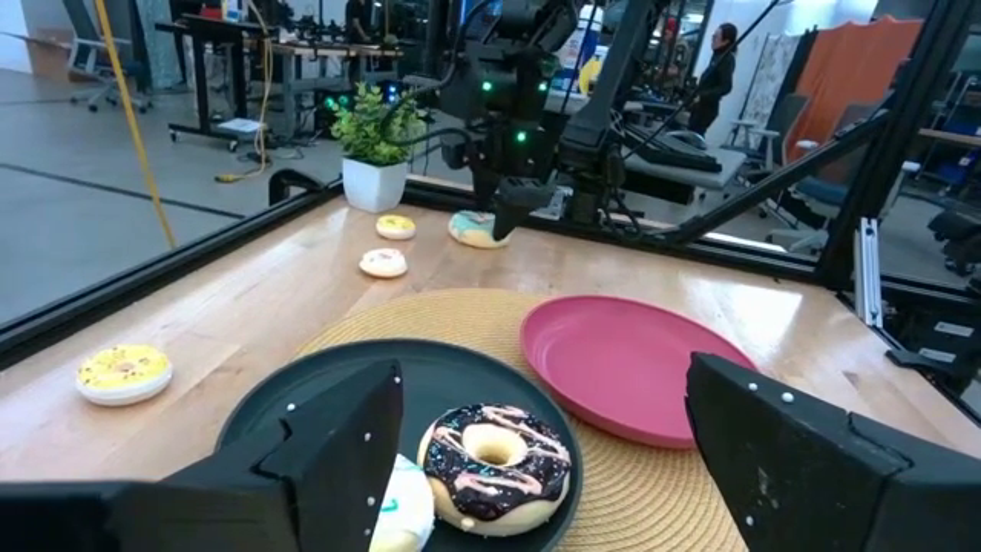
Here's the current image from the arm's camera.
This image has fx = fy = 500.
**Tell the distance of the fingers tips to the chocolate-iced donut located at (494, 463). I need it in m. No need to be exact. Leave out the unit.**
0.18

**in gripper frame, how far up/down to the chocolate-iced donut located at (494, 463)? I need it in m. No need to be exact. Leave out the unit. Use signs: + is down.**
0.13

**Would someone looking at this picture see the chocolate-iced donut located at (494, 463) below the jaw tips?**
yes

